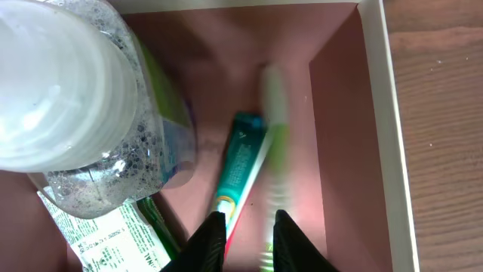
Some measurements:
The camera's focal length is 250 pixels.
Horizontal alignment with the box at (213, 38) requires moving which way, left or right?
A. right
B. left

B

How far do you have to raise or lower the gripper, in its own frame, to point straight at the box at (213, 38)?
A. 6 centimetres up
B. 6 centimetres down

A

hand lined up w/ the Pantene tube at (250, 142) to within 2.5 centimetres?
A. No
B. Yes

B

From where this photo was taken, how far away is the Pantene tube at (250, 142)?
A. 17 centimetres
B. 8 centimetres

A

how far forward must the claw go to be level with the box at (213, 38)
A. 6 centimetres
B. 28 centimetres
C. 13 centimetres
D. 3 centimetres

C

